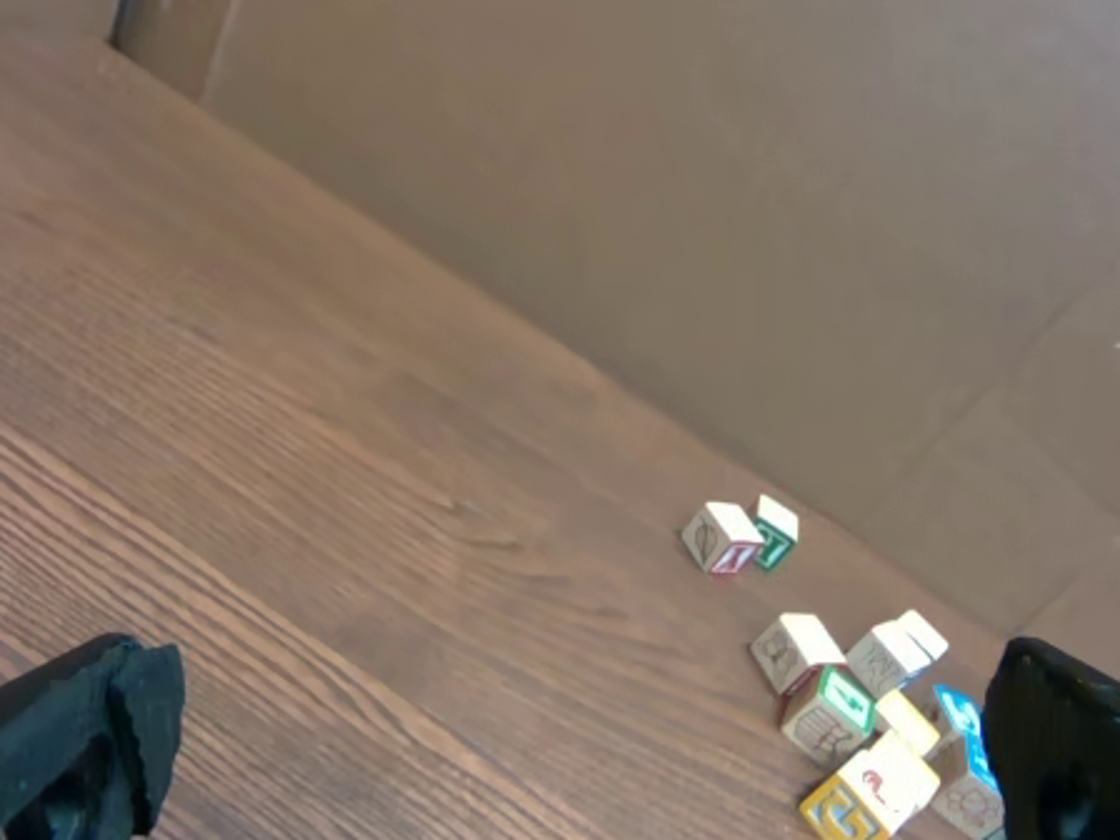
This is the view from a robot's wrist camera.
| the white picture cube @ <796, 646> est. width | 4 centimetres |
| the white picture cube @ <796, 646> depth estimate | 41 centimetres |
